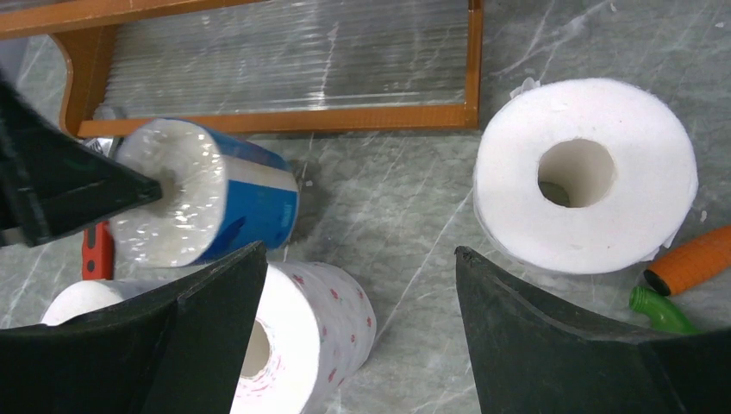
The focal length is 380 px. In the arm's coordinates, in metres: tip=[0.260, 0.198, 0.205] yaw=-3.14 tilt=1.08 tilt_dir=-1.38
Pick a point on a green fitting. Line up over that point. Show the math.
Green fitting: at (648, 304)
Where the gripper would land: (439, 264)
Offset right in the picture ~ 0.151 m
Offset up in the picture ~ -0.028 m
Picture right, in the arm's axes = (cos(yaw), sin(yaw)) = (cos(-3.14), sin(-3.14)) = (-1.000, -0.002)
Picture up, in the arm's axes = (-sin(yaw), cos(yaw)) = (0.002, -1.000)
Move = offset right * picture right + offset up * picture up = 0.151 * (-1.000, -0.002) + (-0.028) * (0.002, -1.000) = (-0.151, 0.028) m
Target = tip + move = (0.260, 0.198) + (-0.151, 0.028) = (0.109, 0.226) m
Distance to move = sqrt((-0.151)**2 + 0.028**2) = 0.154 m
Lined up before the move (within 0.02 m)? 0.154 >= 0.02, so no
